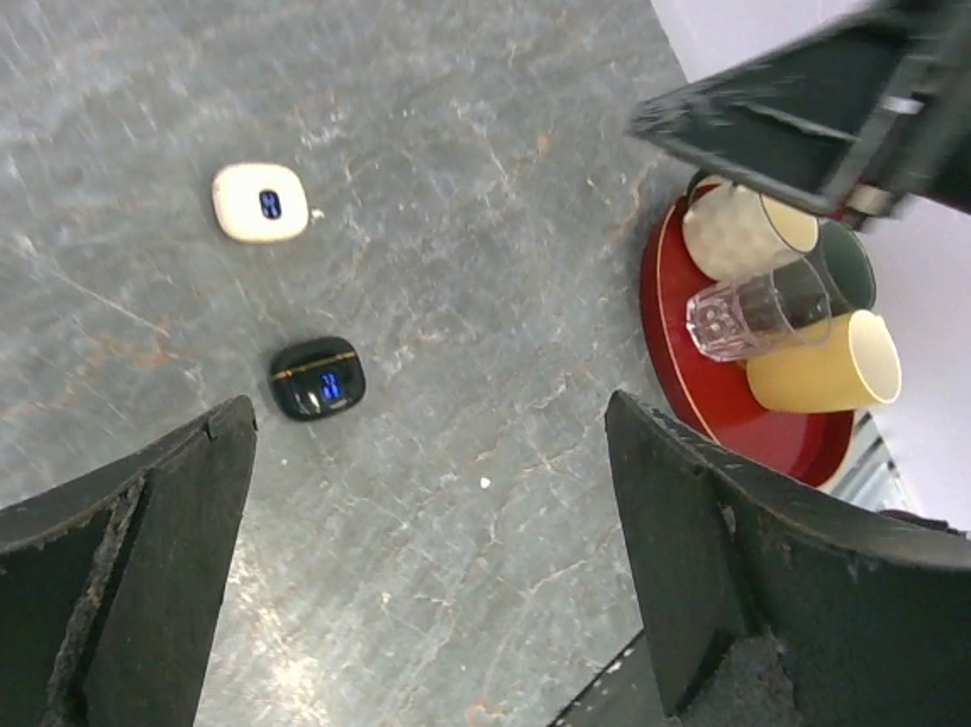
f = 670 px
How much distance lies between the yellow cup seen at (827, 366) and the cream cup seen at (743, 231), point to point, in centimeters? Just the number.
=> 13
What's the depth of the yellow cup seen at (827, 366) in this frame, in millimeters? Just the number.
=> 546
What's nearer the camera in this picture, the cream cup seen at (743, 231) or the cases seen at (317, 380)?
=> cases
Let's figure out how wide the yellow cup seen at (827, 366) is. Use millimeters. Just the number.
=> 78
